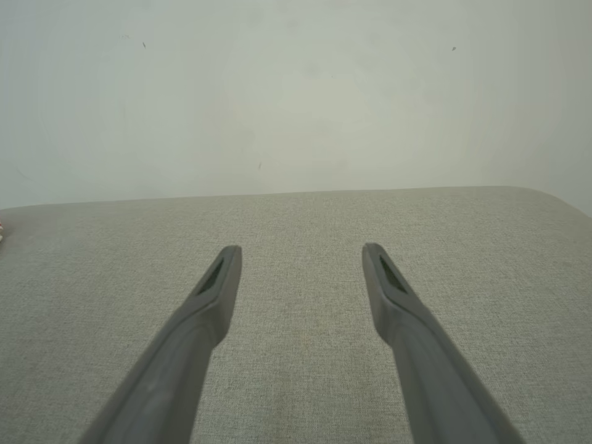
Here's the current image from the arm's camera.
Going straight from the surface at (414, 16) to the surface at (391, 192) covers 32.6 cm.
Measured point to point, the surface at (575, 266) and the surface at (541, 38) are 48.3 cm apart.
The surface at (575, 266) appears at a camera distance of 27.0 cm.
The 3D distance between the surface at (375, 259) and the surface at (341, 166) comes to 58.1 cm.
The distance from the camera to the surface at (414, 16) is 53.4 cm.
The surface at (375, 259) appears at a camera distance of 9.6 cm.
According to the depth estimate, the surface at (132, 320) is 25.7 cm from the camera.
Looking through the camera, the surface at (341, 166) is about 65.7 cm away.
